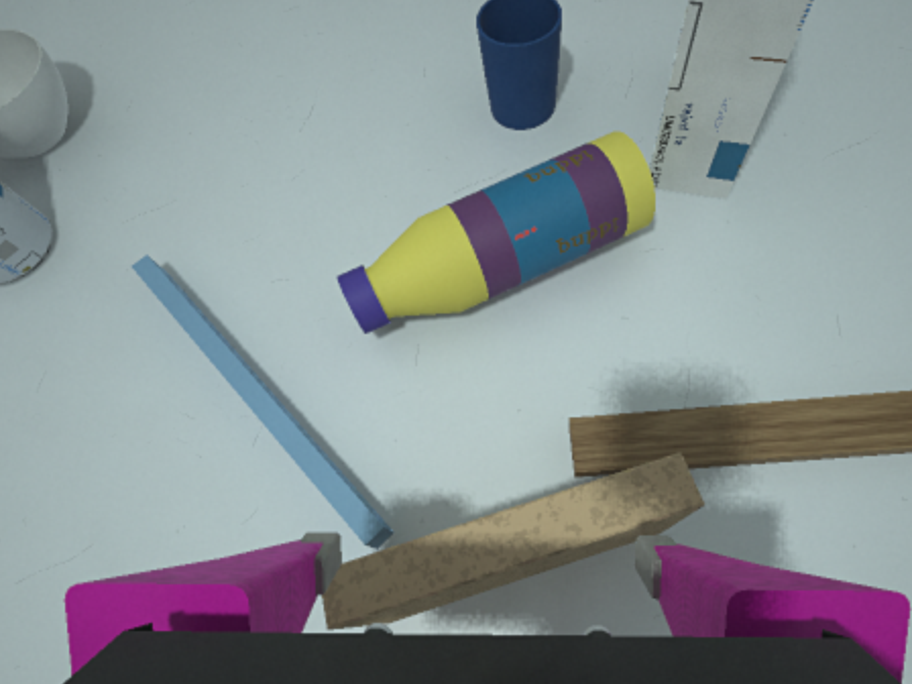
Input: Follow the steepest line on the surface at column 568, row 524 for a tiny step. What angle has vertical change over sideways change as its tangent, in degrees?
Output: 0
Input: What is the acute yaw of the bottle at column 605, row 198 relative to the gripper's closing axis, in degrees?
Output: 26
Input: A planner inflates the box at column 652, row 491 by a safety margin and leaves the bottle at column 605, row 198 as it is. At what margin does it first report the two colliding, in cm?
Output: 10.4
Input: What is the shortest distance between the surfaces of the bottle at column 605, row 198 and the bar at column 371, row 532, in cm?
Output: 5.1
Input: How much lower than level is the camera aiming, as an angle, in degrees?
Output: 62
